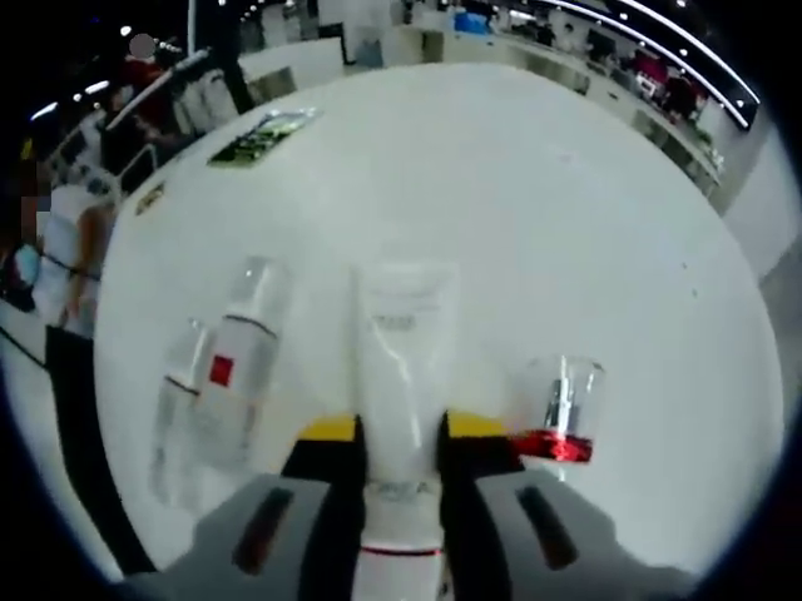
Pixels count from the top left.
Q1. Depth of the bottle at column 246, row 344 from the viewer?
(1) 16.7 cm
(2) 11.3 cm
A1. 2

Q2. Work out whether the red label at column 221, row 363 or the white tube at column 407, row 299 is the more distant one.
(1) the white tube
(2) the red label
A2. 1

Q3. What's the actual width across the white tube at column 407, row 299?
(1) 4.5 cm
(2) 1.6 cm
(3) 2.7 cm
A3. 1

